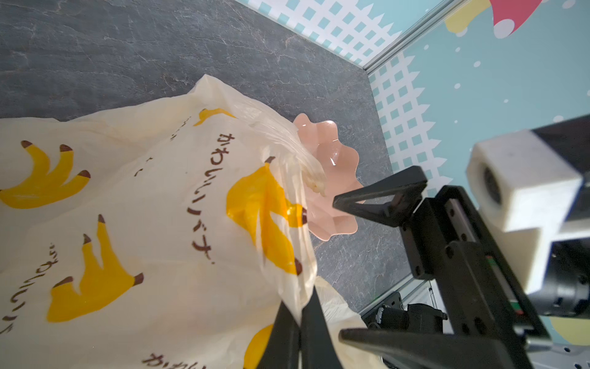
From where the picture was taken, the surface at 284,99 is about 50 cm away.
Straight-line distance, the surface at 537,214 to the surface at 459,52: 77 cm.
Judging by eye, the surface at 459,52 is 63 cm from the camera.
Between the surface at 384,136 and the surface at 434,64, the one that lies farther from the camera is the surface at 384,136.
The Euclidean distance from the surface at 364,109 to the surface at 384,136 measures 15 cm.
